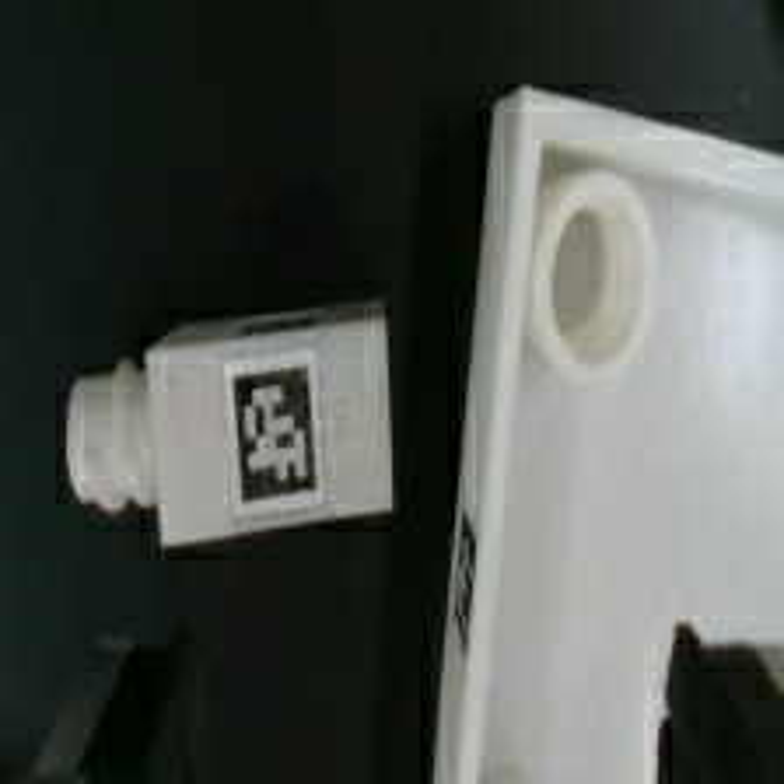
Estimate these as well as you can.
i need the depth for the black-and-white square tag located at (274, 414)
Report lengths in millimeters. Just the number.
147
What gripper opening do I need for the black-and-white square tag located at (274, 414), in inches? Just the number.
0.9
